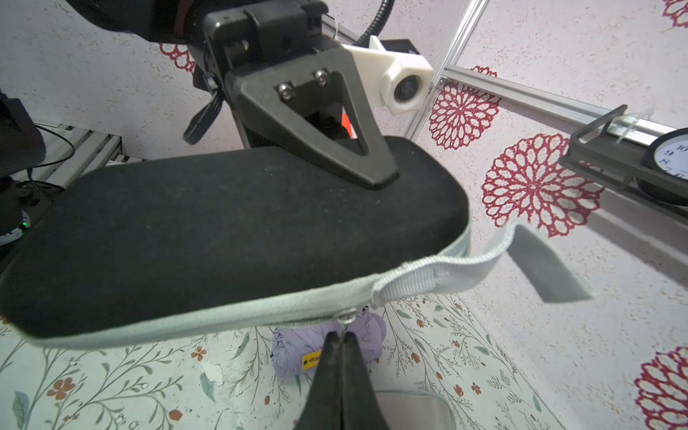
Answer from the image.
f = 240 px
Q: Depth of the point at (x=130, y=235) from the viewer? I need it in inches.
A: 3.5 inches
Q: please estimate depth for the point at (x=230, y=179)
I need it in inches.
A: 4.3 inches
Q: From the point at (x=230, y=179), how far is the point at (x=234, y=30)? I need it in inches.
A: 2.7 inches
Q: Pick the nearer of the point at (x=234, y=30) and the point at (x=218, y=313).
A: the point at (x=218, y=313)
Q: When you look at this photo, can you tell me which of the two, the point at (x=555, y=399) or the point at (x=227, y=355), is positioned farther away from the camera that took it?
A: the point at (x=555, y=399)
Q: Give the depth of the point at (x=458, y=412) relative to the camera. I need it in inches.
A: 13.6 inches
